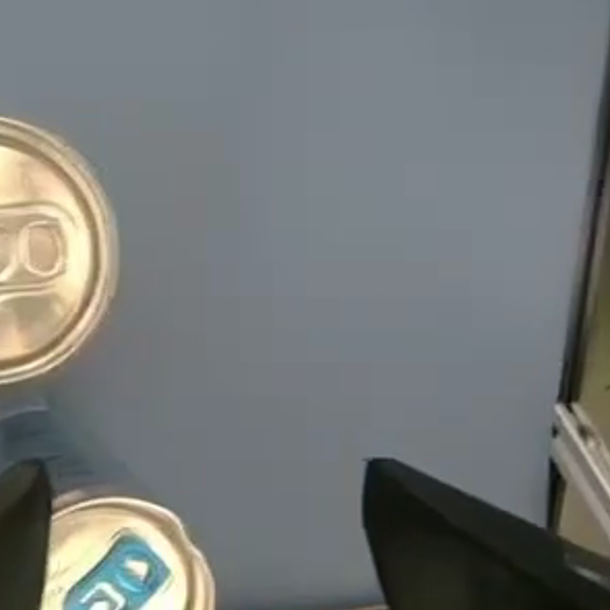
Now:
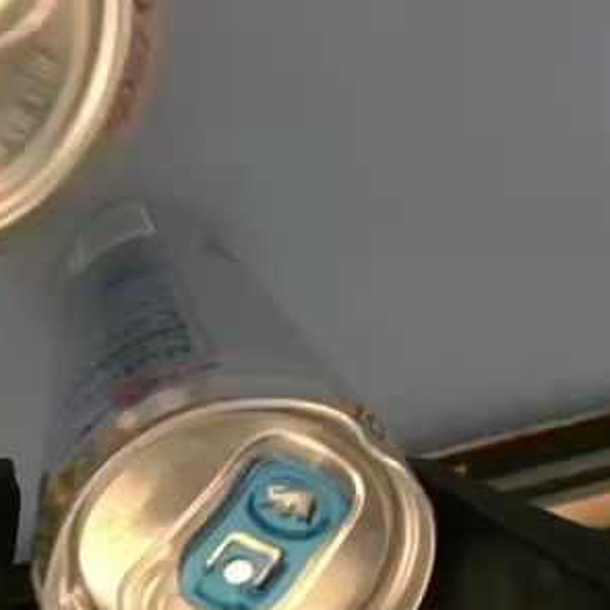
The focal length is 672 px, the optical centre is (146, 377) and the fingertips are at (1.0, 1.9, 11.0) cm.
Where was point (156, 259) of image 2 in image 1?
[47, 426]
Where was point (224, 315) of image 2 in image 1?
[96, 459]
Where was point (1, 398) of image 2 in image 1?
out of view
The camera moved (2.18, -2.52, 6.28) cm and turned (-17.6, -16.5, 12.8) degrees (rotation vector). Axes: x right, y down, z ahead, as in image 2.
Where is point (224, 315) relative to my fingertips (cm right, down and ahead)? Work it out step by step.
Same point in image 1: (96, 459)
Lens distortion: small
With the camera's turn undone = (96, 459) rotated by (17.6, 16.5, -12.8) degrees = (289, 237)
Parallax in y = 237 - 315 = -78 px
Pixels from centre = 237 - 377 = -140 px
Depth = (focal length * move down - pixels from centre * move ahead) / parallax = (672 * (-2.52) - (-140) * 6.28) / (-78) = (-1693.44 - (-879.2)) / (-78) = -814.24 / (-78) = 10.4 cm
Right of the camera = (x - centre x) * depth / focal length = (224 - 146) * 10.4 / 672 = 1.2 cm
Down from the camera = (y - centre y) * depth / focal length = (315 - 377) * 10.4 / 672 = -1.0 cm
Offset = (right, down, depth) - fingertips = (1.2, -1.0, 10.4) - (1.0, 1.9, 11.0) = (0.2, -2.9, -0.6) cm
If I closed now, would that point be between the fingertips? no
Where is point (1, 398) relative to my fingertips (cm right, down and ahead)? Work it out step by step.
Same point in image 1: out of view, so can't triangulate
Estimated depth ~ 19.9 cm
Right of the camera = (x - centre x) * depth / focal length = (1 - 146) * 19.9 / 672 = -4.3 cm
Down from the camera = (y - centre y) * depth / focal length = (398 - 377) * 19.9 / 672 = 0.6 cm
Offset = (right, down, depth) - fingertips = (-4.3, 0.6, 19.9) - (1.0, 1.9, 11.0) = (-5.3, -1.3, 8.9) cm
If I closed now, would that point be between the fingertips? no
